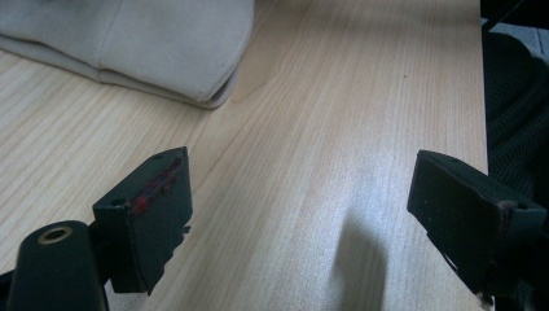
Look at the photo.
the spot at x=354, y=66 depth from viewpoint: 16 cm
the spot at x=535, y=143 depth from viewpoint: 19 cm
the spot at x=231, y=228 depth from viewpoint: 11 cm
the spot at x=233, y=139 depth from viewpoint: 13 cm
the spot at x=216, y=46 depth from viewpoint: 13 cm
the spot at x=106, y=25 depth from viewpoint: 14 cm
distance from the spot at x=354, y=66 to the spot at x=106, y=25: 13 cm
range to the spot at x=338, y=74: 16 cm
